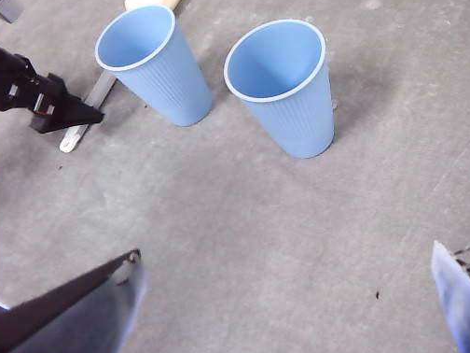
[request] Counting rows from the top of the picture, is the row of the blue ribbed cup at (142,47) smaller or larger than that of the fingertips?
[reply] smaller
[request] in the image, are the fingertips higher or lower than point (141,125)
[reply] lower
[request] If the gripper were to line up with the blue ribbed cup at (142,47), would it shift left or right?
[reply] left
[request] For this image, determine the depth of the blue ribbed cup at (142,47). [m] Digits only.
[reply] 0.431
